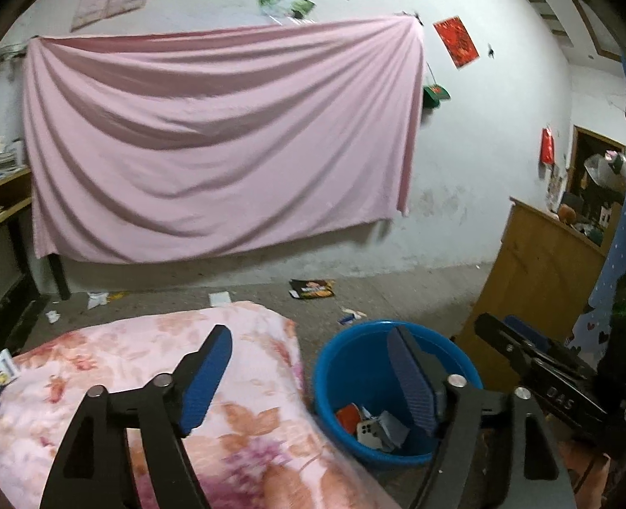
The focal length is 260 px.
Does the floral quilt at (x=134, y=352) appear closer to the camera than the spot at pixel (x=139, y=90) in this picture? Format: JSON

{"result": true}

how far past the spot at pixel (x=373, y=446) is the spot at pixel (x=248, y=213), depth-wise
Measure in centimetres. Format: JSON

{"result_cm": 58.0}

The spot at pixel (x=193, y=70) or the spot at pixel (x=136, y=278): which one is nearer the camera? Format: JSON

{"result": "spot at pixel (x=193, y=70)"}

Depth of the spot at pixel (x=389, y=381) from the viewer, in centimetres? Format: JSON

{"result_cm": 44.6}

camera to the spot at pixel (x=158, y=334) distance pls
Measure in centimetres. Format: JSON

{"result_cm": 27.5}

Straight-line distance, the spot at pixel (x=158, y=334) to the floral quilt at (x=134, y=352), in centimetres? Format: JSON

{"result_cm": 4.4}

